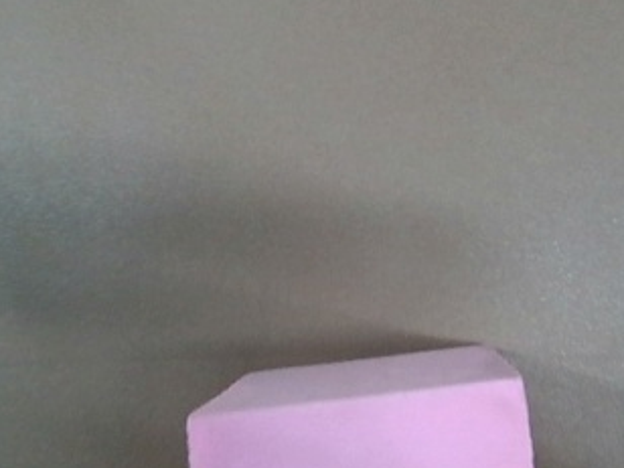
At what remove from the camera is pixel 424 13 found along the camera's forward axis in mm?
204

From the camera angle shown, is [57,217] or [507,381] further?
[57,217]

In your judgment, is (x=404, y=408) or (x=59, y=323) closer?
(x=404, y=408)

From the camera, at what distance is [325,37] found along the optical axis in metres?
0.21

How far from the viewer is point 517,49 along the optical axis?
20.0 cm

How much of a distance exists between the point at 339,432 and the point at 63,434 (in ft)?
0.32

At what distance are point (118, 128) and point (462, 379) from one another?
11.7cm

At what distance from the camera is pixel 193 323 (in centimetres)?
20.7

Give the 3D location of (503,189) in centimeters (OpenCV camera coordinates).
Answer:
(5.0, -1.2, 19.9)

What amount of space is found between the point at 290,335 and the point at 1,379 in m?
0.08

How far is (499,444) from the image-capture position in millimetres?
138

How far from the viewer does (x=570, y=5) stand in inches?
7.84

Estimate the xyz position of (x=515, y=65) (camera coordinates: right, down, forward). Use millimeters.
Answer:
(53, -44, 200)

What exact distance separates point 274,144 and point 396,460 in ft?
0.32

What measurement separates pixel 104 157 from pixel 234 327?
0.06 m

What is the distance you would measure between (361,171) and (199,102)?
0.05 m

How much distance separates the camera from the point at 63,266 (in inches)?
8.36

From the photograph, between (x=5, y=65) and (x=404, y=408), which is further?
(x=5, y=65)

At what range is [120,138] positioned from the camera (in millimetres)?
213

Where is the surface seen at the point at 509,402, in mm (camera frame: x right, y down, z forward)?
(36, 30, 138)

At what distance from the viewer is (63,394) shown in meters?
0.21
